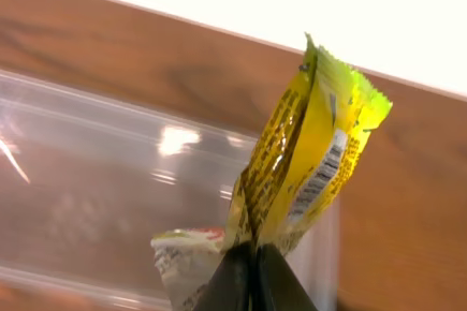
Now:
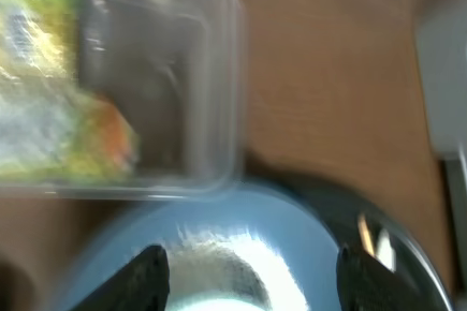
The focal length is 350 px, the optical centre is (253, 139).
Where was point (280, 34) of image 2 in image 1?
[362, 190]
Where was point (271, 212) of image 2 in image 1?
out of view
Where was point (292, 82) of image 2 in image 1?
[372, 232]
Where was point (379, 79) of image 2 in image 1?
[456, 235]
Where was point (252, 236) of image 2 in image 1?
out of view
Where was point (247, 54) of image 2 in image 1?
[333, 205]
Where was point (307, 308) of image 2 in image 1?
out of view
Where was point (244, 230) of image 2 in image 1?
out of view
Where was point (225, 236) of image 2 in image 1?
out of view
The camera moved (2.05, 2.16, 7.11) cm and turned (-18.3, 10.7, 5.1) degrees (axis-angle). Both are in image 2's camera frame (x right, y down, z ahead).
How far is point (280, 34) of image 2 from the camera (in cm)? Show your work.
Match in image 1: (362, 190)
Lens distortion: small
Without the rotation = (362, 190) rotated by (18.3, -10.7, -5.1) degrees = (293, 70)
Parallax in y = 70 - 34 = 36 px
Pixels from centre = 70 - 139 = -69 px
Depth = (focal length * move down - pixels from centre * move ahead) / parallax = (350 * 2.16 - (-69) * 7.11) / 36 = (756 - (-490.59)) / 36 = 1246.59 / 36 = 34.6 cm
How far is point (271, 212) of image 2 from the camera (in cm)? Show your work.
Match in image 1: out of view, so can't triangulate
Depth by eye: about 24.5 cm
